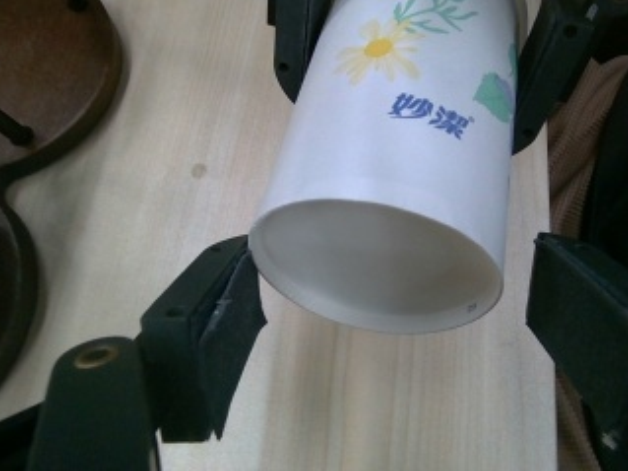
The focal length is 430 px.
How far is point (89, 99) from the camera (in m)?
0.168
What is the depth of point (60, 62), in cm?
17.1
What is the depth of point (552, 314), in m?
0.091
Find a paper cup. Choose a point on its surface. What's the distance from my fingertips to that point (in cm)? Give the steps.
Where the fingertips would meet: pixel (391, 263), depth ≈ 11.4 cm
Paper cup: pixel (378, 229), depth ≈ 8.0 cm
Forward = object depth - fingertip depth = 8.0 - 11.4 = -3.4 cm
Right of the fingertips ≈ -0.5 cm
Down from the fingertips ≈ -0.8 cm
Straight-line distance = √(forward² + right² + down²) = √((-3.4)² + (-0.5)² + (-0.8)²) = 3.5 cm
